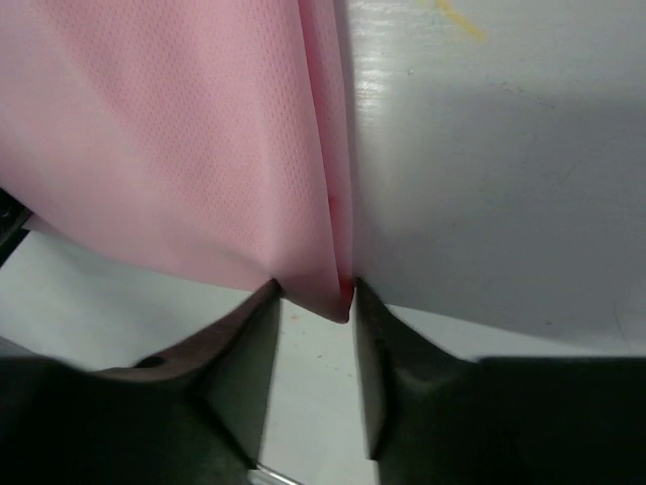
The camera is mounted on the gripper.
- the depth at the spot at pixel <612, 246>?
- 0.097 meters
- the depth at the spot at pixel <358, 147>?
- 0.110 meters
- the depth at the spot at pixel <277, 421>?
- 0.275 meters
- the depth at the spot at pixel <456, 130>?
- 0.096 meters
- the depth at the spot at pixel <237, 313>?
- 0.107 meters
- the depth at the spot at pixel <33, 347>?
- 0.483 meters
